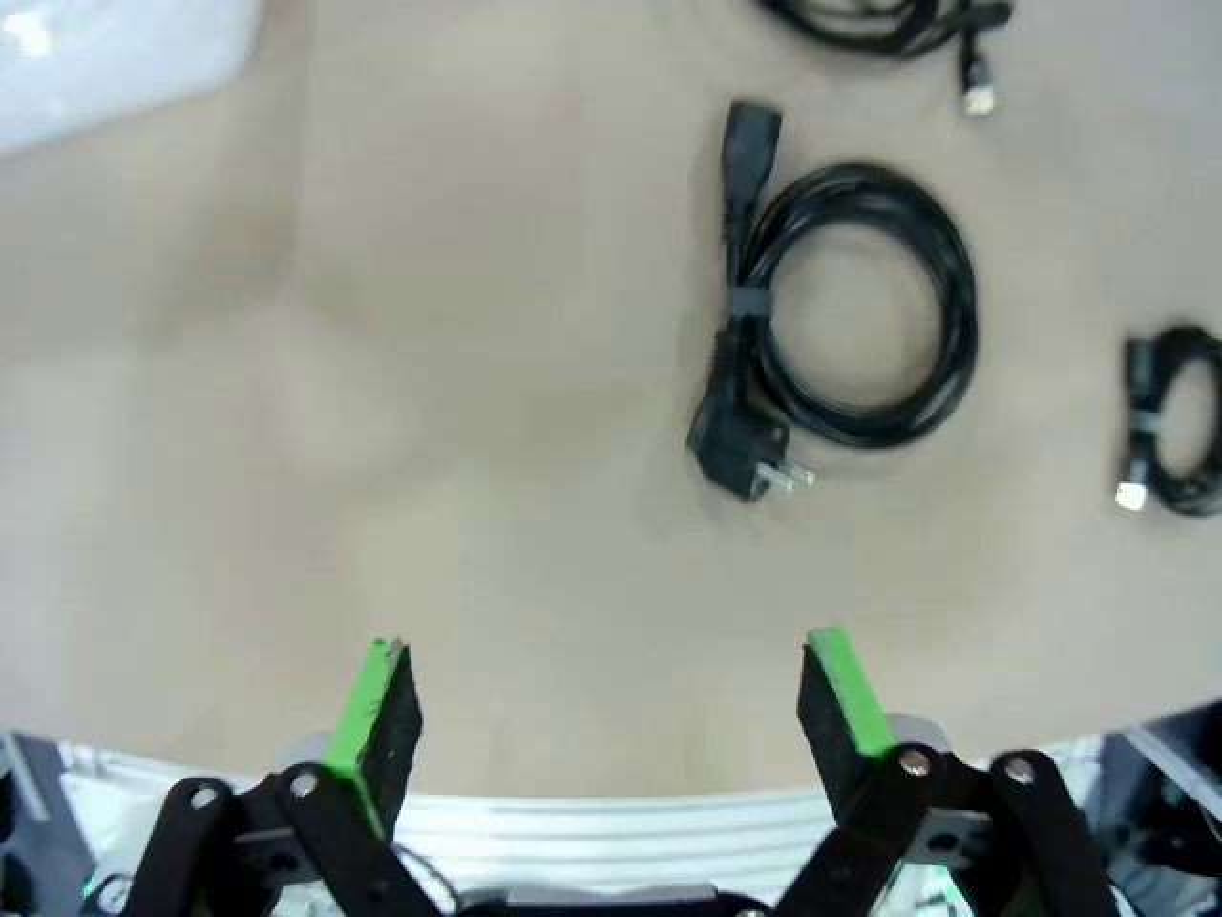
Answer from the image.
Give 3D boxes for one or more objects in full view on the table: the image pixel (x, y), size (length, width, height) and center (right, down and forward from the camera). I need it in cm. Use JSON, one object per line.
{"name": "black power cord", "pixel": [737, 438], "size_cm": [16.0, 13.4, 3.3], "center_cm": [10.5, -6.2, 28.4]}
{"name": "black coiled cable", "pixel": [894, 205], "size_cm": [12.6, 11.7, 2.0], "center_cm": [11.2, -6.8, 29.0]}

